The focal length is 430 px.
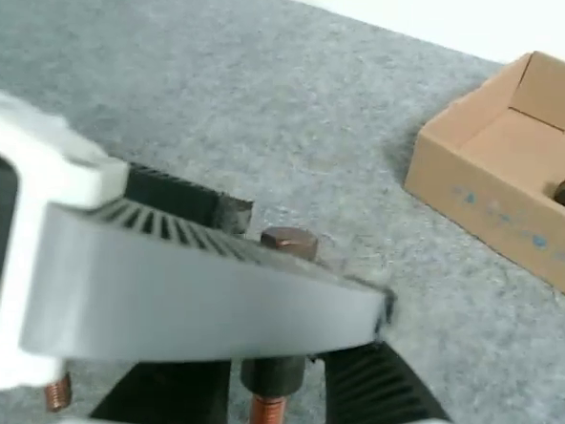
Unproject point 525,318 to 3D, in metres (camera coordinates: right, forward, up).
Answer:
(0.132, 0.229, -0.058)

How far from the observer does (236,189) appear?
302 millimetres

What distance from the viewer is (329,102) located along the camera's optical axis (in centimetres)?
37.4

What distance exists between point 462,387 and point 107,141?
0.966ft

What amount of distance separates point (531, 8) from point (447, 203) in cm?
23.9

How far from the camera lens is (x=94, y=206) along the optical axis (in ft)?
0.254

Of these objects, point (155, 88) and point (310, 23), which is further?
point (310, 23)

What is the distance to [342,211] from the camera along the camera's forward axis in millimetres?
285

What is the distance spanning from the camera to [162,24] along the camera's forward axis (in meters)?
0.480

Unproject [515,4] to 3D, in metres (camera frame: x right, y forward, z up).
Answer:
(0.212, 0.386, 0.189)

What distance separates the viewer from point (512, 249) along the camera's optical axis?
0.251 m

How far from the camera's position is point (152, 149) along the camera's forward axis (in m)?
0.332

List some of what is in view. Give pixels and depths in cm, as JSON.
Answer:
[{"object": "black sleeve", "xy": [271, 380], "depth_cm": 11.5}]

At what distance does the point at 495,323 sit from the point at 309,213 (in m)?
0.127

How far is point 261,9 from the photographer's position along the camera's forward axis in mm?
503

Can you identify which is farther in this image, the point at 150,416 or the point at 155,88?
the point at 155,88

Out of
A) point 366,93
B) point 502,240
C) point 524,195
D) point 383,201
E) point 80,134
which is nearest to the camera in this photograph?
point 524,195

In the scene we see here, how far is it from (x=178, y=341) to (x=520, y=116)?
37.1cm
